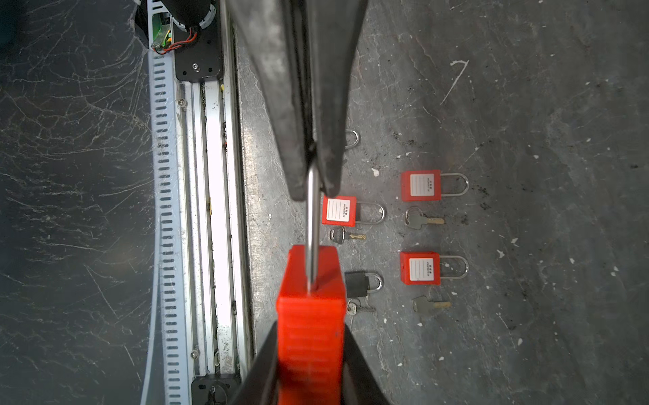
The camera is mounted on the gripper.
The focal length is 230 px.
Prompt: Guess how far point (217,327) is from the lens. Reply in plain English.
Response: About 337 millimetres from the camera.

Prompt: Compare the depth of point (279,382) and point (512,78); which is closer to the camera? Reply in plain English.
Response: Point (279,382) is closer to the camera.

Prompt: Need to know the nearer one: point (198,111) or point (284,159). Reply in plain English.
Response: Point (284,159) is closer.

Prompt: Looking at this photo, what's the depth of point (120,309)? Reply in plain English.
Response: Point (120,309) sits about 346 millimetres away.

